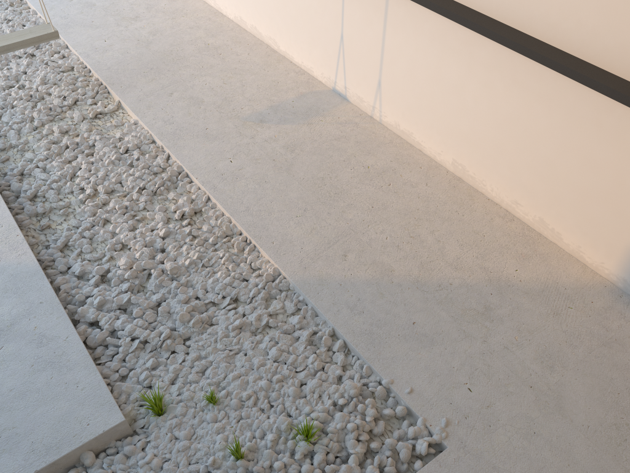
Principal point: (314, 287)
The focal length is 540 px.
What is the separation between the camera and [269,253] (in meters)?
2.41

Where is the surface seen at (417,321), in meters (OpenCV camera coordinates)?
(0.41, 0.13, 2.16)

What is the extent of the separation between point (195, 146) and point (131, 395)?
1498 mm

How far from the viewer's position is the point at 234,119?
3.10m

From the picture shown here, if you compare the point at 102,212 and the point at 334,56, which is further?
the point at 334,56

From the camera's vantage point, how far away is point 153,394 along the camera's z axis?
198 cm

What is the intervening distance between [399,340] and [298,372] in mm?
409

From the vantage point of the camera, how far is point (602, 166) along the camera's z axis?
6.84ft

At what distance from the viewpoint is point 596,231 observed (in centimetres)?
224

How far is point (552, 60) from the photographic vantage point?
1936 mm

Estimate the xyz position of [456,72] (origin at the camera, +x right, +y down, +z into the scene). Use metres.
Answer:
(0.64, -0.97, 2.46)

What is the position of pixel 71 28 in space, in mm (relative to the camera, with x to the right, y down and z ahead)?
(-1727, -1843, 3855)

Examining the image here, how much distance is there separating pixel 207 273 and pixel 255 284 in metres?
0.22

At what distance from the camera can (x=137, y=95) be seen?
129 inches

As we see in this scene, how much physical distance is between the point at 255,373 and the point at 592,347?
1293 mm

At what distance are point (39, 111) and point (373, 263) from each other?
228 cm

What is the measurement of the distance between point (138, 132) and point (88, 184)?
48 cm

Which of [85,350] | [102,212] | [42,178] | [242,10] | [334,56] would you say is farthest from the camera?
[242,10]

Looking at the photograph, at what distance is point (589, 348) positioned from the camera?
2.08m

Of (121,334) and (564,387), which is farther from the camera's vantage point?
(121,334)

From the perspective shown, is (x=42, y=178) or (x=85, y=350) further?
(x=42, y=178)

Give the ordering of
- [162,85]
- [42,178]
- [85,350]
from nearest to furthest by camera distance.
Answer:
[85,350] → [42,178] → [162,85]

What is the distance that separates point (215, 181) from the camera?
2.74m
